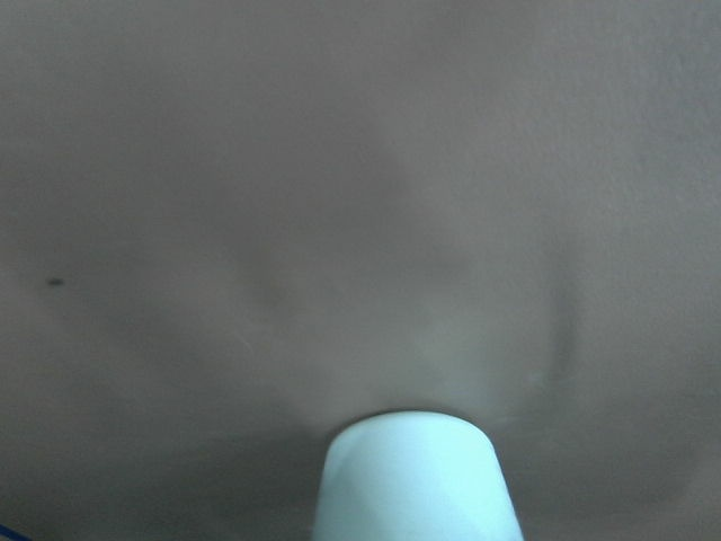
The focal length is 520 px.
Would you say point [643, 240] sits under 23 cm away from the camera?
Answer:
yes
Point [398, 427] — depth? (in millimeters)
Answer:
163 mm
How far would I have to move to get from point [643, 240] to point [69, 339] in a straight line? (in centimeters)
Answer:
14.8 cm
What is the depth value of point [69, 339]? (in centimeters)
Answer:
14.4 cm
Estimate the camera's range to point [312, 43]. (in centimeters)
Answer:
8.7 cm
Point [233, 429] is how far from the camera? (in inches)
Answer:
7.1 in
